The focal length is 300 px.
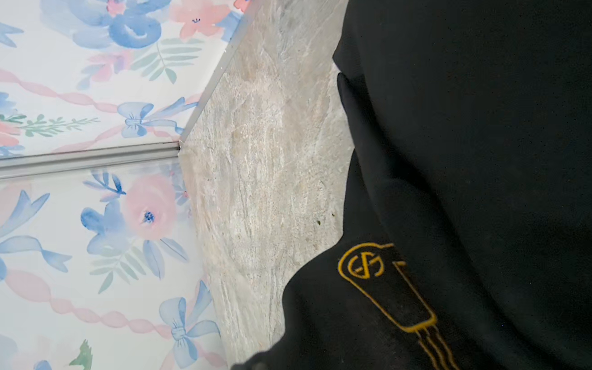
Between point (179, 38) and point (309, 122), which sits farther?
point (179, 38)

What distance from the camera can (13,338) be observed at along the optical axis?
48.6 cm

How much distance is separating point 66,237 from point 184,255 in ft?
0.808

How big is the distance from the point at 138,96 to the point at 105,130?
12.6 cm

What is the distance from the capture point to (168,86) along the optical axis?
463mm

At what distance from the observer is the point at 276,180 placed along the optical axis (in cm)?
35.1

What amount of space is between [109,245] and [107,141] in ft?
0.685

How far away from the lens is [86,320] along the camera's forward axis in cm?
55.3

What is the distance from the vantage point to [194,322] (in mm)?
664

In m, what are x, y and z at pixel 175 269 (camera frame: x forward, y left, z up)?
(0.667, 0.285, -0.186)

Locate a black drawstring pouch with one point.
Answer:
(519,171)

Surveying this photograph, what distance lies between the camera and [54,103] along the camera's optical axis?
420 millimetres

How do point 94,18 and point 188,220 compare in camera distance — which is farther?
point 188,220

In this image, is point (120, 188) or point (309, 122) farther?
point (120, 188)

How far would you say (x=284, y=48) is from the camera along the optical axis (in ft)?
1.027

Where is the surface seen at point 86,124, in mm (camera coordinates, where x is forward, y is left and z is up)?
(493, 366, 99)

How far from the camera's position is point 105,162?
61.1 centimetres

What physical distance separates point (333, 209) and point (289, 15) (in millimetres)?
176
